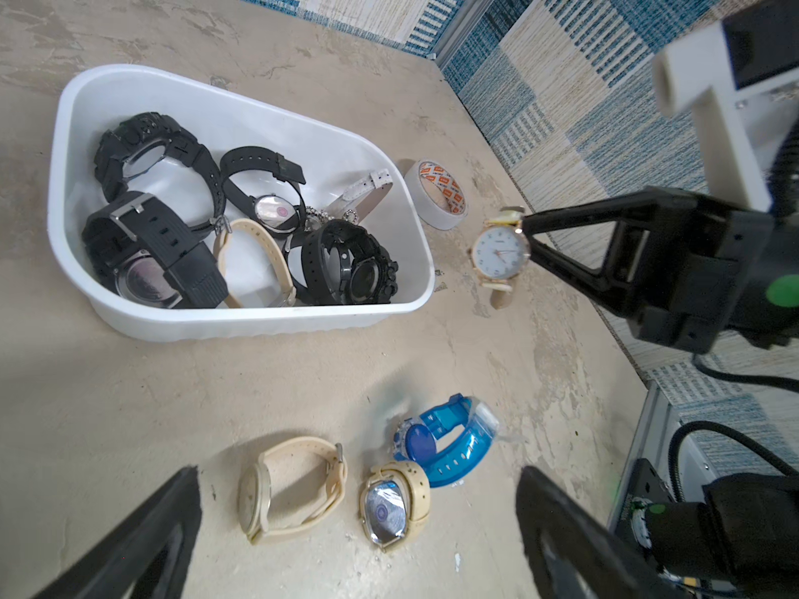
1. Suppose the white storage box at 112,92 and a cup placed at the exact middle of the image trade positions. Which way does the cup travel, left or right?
left
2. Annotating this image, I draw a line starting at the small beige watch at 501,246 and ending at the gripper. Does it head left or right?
left
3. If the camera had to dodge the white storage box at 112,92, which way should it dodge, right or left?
right
